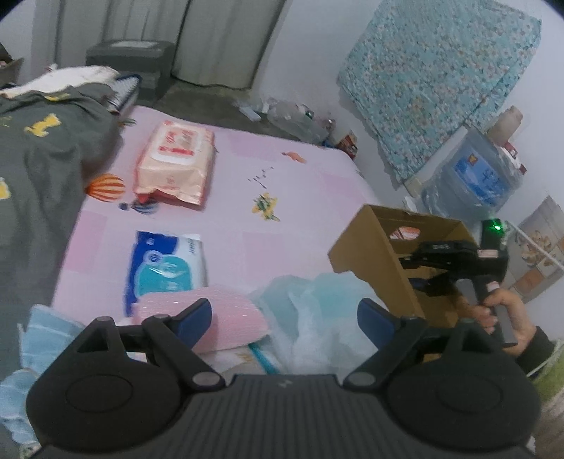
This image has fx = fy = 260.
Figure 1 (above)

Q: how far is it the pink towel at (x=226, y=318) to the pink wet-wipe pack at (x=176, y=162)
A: 10.7 in
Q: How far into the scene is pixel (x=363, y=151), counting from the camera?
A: 62.6 in
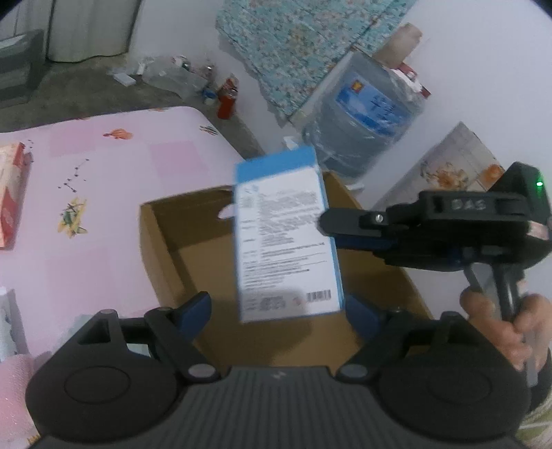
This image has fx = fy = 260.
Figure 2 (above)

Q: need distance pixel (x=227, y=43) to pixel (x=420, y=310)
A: 73.5 in
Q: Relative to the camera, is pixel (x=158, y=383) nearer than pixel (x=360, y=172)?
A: Yep
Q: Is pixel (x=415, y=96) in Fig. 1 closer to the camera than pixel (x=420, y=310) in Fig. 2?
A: Nope
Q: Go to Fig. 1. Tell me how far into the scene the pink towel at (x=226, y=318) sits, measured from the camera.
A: 7.7 in
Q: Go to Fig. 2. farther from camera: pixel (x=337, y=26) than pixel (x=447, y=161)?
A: Yep
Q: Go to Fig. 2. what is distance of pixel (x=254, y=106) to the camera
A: 52.8 in
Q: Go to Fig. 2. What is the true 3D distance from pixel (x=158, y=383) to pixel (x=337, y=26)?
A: 47.3 in
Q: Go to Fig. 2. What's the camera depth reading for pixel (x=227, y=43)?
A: 54.6 in
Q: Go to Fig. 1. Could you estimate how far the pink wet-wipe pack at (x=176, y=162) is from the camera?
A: 14.3 in
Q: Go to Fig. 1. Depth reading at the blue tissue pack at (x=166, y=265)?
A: 10.4 in
